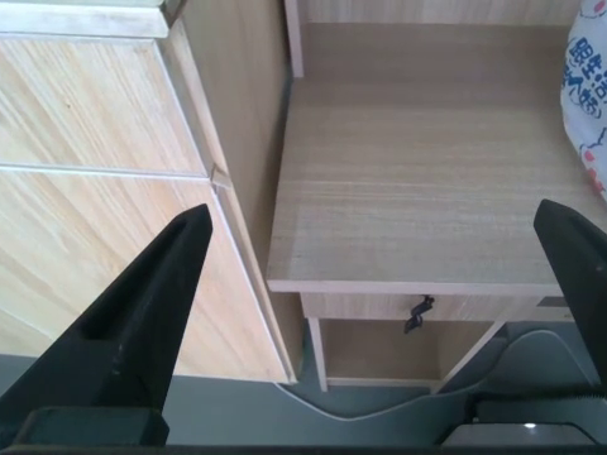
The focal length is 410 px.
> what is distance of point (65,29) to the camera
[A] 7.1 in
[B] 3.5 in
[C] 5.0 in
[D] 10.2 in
[D]
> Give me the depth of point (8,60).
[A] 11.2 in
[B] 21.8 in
[A]
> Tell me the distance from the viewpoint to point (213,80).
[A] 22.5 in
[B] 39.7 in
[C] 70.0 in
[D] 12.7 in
[D]
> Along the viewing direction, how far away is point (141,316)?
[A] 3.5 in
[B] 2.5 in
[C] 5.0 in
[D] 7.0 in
[A]
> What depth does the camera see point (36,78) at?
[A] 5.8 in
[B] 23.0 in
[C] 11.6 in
[C]
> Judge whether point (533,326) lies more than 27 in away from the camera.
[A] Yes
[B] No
[A]
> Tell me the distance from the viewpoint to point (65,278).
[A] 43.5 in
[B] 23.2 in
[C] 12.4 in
[B]
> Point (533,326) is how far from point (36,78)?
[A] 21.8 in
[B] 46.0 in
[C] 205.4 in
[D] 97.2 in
[B]
